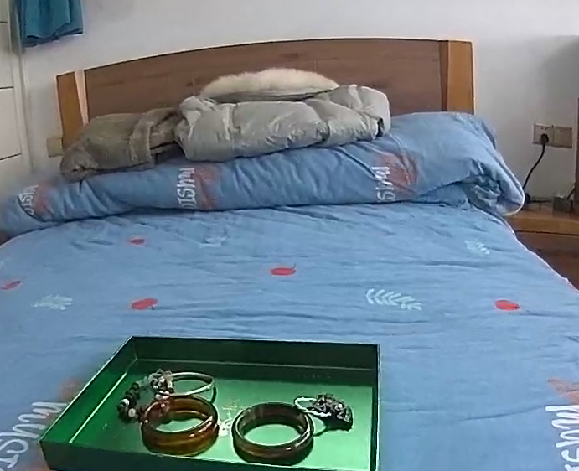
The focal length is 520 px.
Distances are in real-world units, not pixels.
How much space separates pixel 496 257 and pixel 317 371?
0.60 metres

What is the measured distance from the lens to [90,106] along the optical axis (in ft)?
6.37

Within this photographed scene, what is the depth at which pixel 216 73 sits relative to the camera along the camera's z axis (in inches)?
73.74

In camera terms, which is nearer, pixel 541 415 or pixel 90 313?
pixel 541 415

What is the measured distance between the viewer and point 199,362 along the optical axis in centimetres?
59.9

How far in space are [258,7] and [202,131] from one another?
2.373 feet

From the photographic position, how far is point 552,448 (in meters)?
0.41

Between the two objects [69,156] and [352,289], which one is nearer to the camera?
[352,289]

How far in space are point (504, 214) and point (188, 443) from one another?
1288 millimetres

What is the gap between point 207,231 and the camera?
123.6cm

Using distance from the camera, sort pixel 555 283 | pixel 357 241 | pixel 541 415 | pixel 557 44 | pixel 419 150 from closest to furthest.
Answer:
pixel 541 415
pixel 555 283
pixel 357 241
pixel 419 150
pixel 557 44

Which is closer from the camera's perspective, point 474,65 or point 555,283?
point 555,283

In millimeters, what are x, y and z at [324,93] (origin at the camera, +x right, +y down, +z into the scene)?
(114, -461, 1621)

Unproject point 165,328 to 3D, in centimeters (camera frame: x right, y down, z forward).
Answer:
(-17.6, 12.8, 71.0)

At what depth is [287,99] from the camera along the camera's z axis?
5.167 ft

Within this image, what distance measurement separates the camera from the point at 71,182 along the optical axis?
149.8cm

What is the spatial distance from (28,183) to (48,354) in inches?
43.69

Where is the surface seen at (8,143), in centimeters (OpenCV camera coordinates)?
(-114.6, -44.2, 192.1)

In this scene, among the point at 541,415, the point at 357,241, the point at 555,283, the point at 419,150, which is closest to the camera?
the point at 541,415

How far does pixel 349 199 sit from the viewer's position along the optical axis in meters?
1.44

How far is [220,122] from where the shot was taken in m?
1.46

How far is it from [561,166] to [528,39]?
524 mm

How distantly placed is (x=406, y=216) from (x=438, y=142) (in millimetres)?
304
